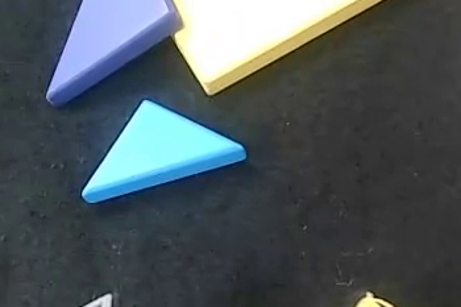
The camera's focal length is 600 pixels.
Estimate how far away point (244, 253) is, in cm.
16.4
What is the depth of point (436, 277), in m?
0.150
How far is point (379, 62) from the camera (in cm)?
17.1
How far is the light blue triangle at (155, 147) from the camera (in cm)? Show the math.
Physical span ~ 2.6 cm
Opposite edges: (142, 100), (166, 183)
Apparent span = sqrt((166 - 142)**2 + (183 - 100)**2) = 86 px
Depth = focal length * physical span / apparent span = 600 * 2.6 / 86 = 18.1 cm
